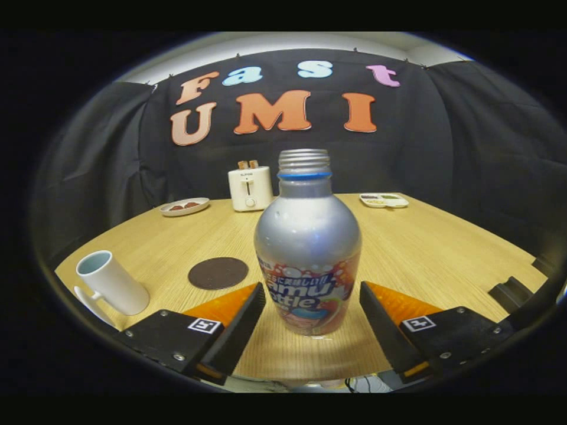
> Taking depth into account, what's the distance between the tray at (384, 200) and the toaster at (250, 188)?
(A) 128cm (B) 63cm (C) 90cm (D) 44cm
D
> Depth of the point at (244, 141) from the viewer?
(A) 80cm (B) 41cm
A
> Could you tell me how far apart the table at (443, 248) and the bottle at (308, 248) really are?
(A) 33cm (B) 50cm
A
> I'd like the distance from the camera to the toaster at (250, 188).
(A) 27cm (B) 58cm
B
> Tell me which of the table at (443, 248) and the tray at (384, 200) is more distant from the lens.
(A) the tray (B) the table
A
> What's the difference between how far the point at (466, 228) is and how far the point at (322, 240) is from the camera?
(A) 48cm (B) 103cm (C) 23cm
C
> Please identify which of the bottle at (308, 248) and the point at (240, 226) is nearest the camera.
(A) the point at (240, 226) (B) the bottle at (308, 248)
B
